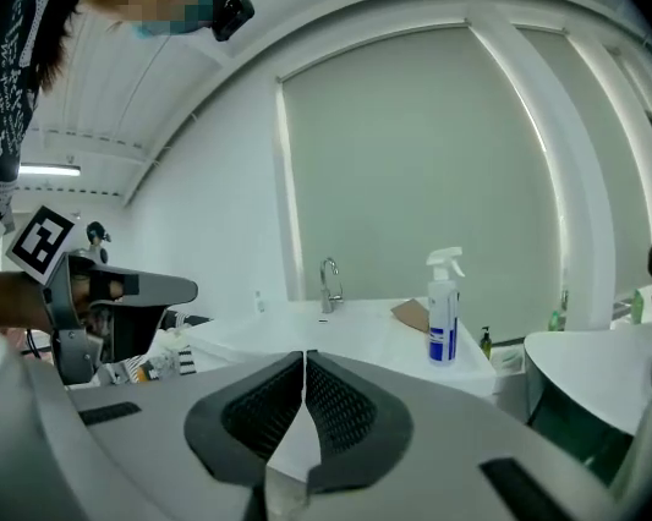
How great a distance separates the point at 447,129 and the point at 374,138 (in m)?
0.440

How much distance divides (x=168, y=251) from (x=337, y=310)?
83.12 inches

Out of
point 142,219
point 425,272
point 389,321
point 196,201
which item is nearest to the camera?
point 389,321

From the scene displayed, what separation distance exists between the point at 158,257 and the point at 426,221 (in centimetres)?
290.7

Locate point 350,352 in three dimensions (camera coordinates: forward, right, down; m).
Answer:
(0.480, 0.070, 0.253)

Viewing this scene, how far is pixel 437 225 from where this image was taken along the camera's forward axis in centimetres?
92.4

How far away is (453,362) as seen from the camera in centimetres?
33.7

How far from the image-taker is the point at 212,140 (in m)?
1.356

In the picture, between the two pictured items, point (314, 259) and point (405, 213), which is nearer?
point (405, 213)

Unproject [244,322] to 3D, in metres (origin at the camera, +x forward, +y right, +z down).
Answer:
(0.828, -0.398, 0.308)

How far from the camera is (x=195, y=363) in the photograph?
684 mm

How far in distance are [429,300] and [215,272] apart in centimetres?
146.6

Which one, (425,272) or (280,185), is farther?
(280,185)

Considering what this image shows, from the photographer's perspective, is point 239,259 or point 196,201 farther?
point 196,201

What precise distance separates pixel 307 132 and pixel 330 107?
0.256 metres

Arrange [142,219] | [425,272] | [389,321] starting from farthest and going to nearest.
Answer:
1. [142,219]
2. [425,272]
3. [389,321]

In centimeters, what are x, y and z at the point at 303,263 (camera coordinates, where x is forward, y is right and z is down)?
(122.1, -14.6, 2.1)

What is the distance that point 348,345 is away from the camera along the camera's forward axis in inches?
21.03

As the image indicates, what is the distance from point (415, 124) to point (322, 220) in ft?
2.755

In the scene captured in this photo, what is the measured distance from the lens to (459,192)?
865mm

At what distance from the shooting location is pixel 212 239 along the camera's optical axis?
1338mm

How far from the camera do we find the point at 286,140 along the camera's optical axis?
4.008 feet

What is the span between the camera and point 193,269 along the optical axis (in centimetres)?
147.5
